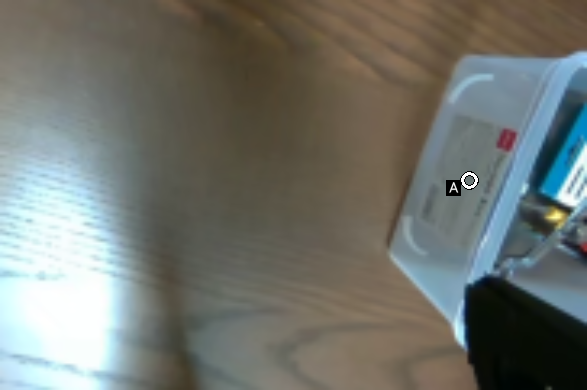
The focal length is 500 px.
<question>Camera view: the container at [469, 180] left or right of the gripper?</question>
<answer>right</answer>
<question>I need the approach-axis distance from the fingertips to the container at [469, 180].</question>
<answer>about 19.4 cm</answer>
